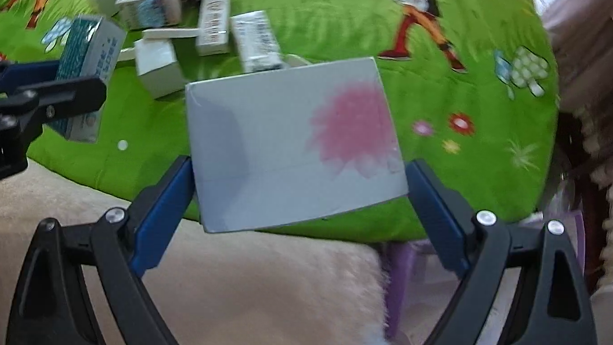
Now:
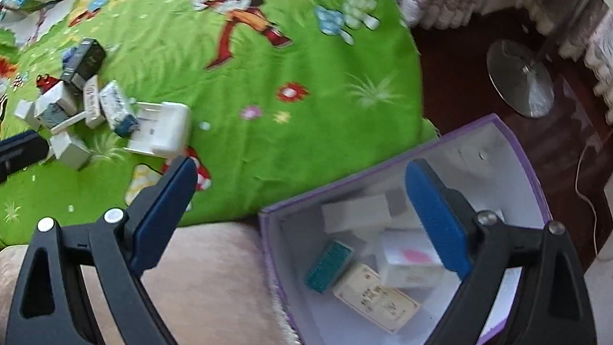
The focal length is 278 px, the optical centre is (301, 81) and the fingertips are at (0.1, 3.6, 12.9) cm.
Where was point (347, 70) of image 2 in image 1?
[509, 124]
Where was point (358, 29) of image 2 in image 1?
[521, 89]
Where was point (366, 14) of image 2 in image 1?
[534, 79]
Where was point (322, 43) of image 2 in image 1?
[493, 87]
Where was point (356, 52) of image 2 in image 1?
[516, 110]
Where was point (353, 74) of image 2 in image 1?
[511, 130]
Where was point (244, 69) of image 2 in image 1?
[421, 77]
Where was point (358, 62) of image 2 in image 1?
[516, 120]
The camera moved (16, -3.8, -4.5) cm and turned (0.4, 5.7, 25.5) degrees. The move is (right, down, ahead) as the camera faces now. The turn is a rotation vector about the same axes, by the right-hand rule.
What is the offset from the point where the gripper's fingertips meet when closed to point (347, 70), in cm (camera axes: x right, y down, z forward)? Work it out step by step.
Match in image 1: (509, 124)
Lens distortion: too large to triangulate
Depth by eye ≈ 32.2 cm
Right of the camera = (x - centre x) × depth / focal length = (347 - 301) × 32.2 / 278 = 5.3 cm
Down from the camera = (y - centre y) × depth / focal length = (70 - 81) × 32.2 / 278 = -1.3 cm
Offset = (right, down, depth) - fingertips = (5.3, -1.3, 32.2) - (0.1, 3.6, 12.9) = (5.2, -4.9, 19.3) cm
Between the fingers? no
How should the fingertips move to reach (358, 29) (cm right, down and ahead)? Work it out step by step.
Match in image 1: (521, 89)
Lens distortion: too large to triangulate
Depth by eye ≈ 34.2 cm
Right of the camera ≈ 7.2 cm
Down from the camera ≈ -6.5 cm
Offset = (right, down, depth) - fingertips = (7.2, -6.5, 34.2) - (0.1, 3.6, 12.9) = (7.1, -10.1, 21.3) cm
Between the fingers? no
